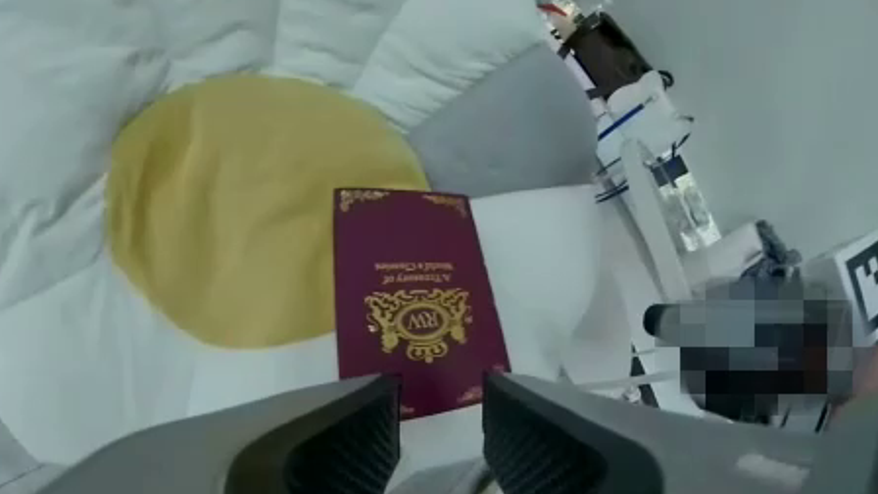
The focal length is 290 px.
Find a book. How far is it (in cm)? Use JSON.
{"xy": [412, 304], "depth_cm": 25.7}
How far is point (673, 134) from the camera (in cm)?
73.5
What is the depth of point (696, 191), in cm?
81.4
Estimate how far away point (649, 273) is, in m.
0.86
